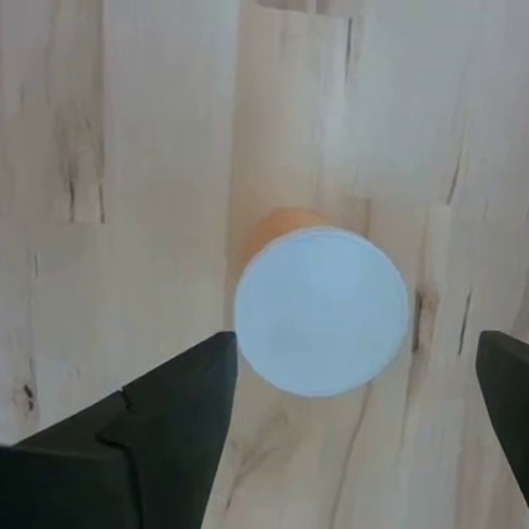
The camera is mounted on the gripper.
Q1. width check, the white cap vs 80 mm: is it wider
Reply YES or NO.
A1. NO

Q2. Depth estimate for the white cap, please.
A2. approx. 120 mm

